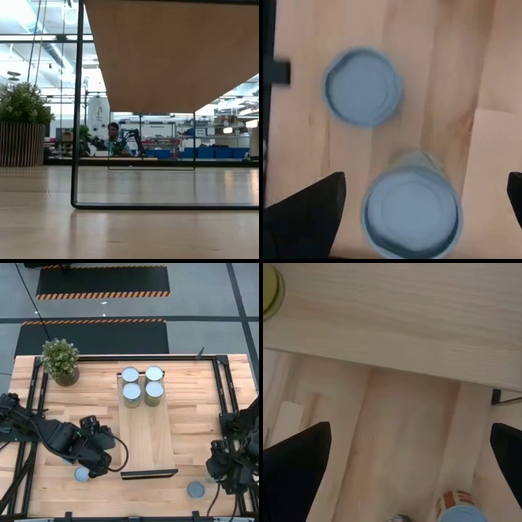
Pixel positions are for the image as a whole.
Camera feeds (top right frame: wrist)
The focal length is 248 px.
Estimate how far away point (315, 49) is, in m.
0.23
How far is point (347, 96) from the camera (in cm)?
20.4
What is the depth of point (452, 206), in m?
0.15
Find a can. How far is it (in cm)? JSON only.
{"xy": [412, 213], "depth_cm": 15.8}
